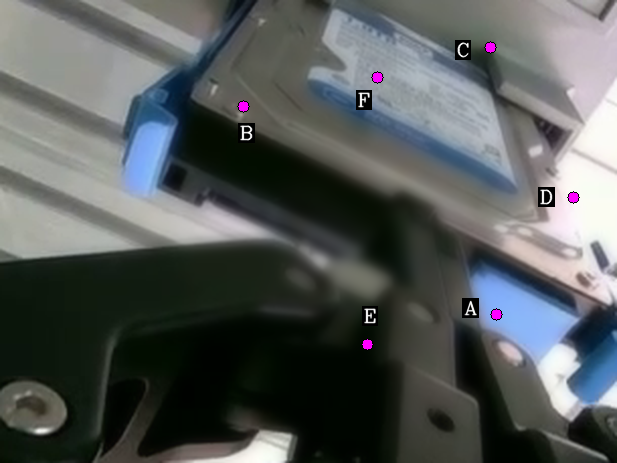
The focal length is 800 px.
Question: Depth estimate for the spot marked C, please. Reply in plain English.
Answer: Around 295 mm.

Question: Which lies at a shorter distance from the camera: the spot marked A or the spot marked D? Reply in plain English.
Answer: Should be the spot marked A.

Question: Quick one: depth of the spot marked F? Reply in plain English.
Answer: The depth is 221 mm.

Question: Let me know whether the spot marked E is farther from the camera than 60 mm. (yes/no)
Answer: yes

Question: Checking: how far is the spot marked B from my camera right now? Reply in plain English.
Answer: Maybe 167 mm.

